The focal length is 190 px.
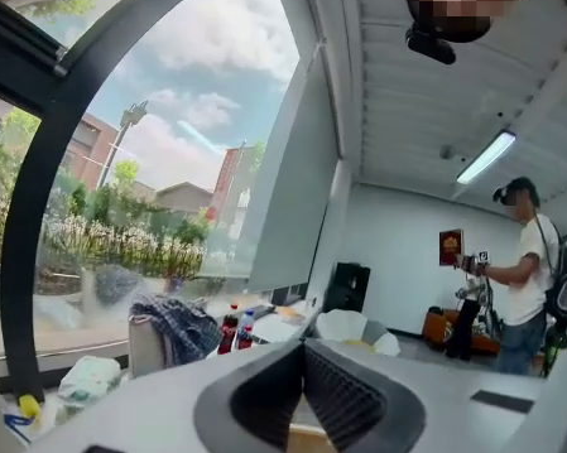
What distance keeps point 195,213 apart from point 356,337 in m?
1.923

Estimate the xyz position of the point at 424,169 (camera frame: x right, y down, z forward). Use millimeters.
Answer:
(2392, -1031, 2742)

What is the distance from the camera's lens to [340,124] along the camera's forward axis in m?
2.117

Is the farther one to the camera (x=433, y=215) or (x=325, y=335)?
(x=433, y=215)

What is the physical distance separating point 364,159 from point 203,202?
3.219 meters

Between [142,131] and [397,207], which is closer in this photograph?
[142,131]

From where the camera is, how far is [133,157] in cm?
42.4

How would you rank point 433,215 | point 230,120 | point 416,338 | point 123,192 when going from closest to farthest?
point 123,192
point 230,120
point 416,338
point 433,215

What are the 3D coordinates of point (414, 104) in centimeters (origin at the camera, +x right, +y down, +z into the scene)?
(147.4, -146.2, 173.8)

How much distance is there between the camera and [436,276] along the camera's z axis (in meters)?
2.750

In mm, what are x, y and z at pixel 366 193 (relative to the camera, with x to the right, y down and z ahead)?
(1652, -680, 3592)

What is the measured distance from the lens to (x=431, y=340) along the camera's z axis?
2252 millimetres

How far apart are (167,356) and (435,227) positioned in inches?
160.37

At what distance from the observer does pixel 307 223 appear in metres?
1.855

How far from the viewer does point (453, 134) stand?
1828mm

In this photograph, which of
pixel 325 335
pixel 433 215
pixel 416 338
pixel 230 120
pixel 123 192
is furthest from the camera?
pixel 433 215

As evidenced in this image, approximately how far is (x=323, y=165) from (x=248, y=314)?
5.764 ft

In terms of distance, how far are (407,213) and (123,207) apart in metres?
3.941

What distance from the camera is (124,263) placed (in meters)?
0.453

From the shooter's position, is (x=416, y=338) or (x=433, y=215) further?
(x=433, y=215)

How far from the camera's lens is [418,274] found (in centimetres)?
288.1

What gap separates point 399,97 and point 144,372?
2.864 m

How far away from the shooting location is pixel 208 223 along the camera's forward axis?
71.8 centimetres
